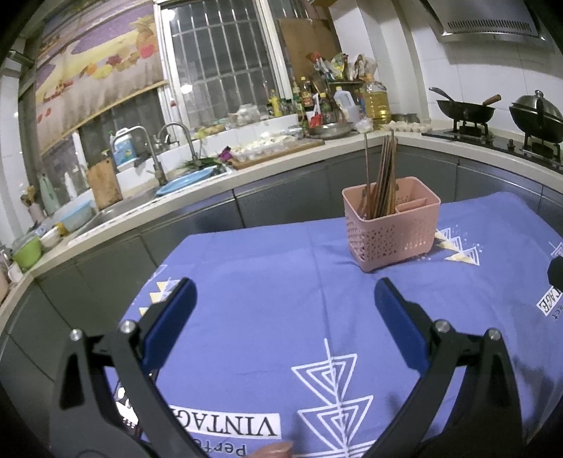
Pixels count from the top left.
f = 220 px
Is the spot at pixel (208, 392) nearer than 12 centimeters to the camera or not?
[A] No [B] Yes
A
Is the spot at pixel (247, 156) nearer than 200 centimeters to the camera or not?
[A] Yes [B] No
A
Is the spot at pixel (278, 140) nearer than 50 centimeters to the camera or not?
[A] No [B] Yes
A
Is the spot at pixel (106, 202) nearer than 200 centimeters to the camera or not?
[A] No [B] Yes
B
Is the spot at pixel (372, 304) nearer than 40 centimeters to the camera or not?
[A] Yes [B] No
A
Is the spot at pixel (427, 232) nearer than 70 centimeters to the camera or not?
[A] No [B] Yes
B
